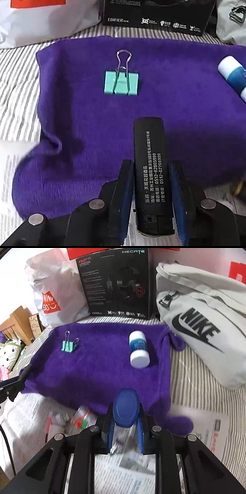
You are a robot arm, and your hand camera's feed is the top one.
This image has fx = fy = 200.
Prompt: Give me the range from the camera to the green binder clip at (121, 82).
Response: 24.5cm

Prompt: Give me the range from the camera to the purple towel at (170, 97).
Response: 25.4cm

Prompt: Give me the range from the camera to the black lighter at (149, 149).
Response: 12.2cm

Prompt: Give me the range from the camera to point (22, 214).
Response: 14.8cm

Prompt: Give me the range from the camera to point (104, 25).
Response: 35.6cm

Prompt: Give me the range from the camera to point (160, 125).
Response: 13.1cm

